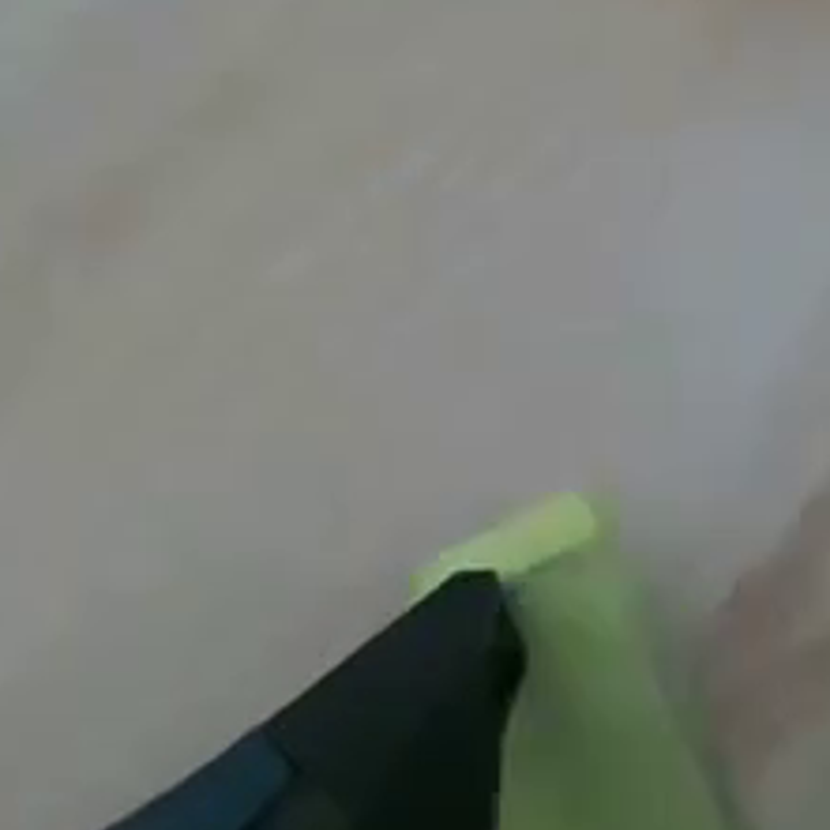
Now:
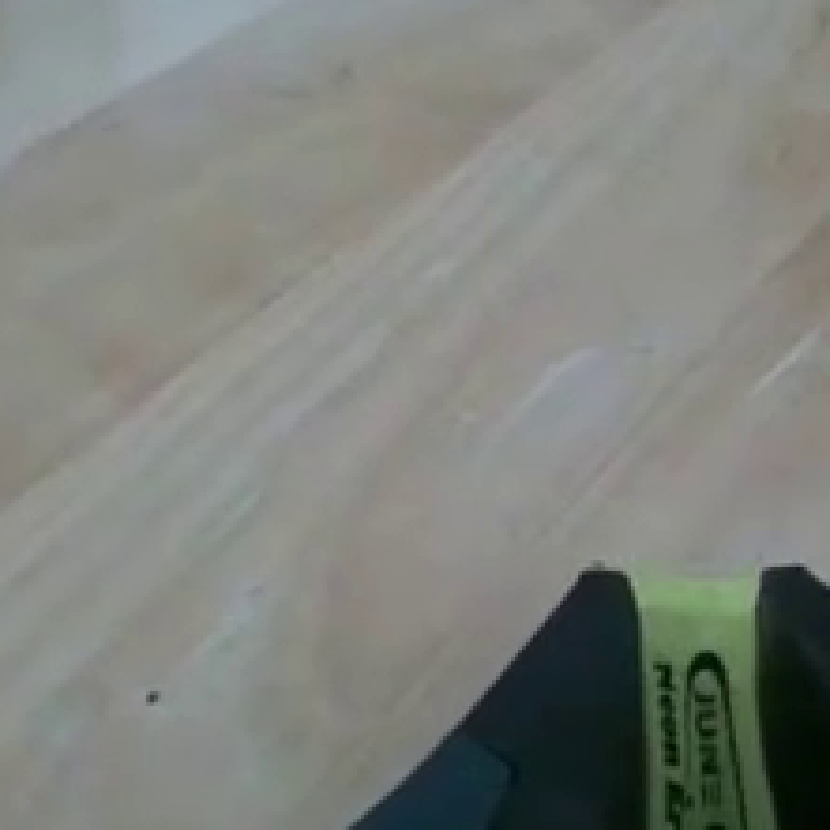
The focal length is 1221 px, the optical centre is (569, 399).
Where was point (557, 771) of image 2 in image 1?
on the gripper
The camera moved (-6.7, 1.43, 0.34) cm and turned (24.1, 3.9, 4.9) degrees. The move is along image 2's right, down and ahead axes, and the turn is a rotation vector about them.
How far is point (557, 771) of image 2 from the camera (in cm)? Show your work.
In image 1: it moves with the camera, so can't triangulate
Depth ~ 6.9 cm
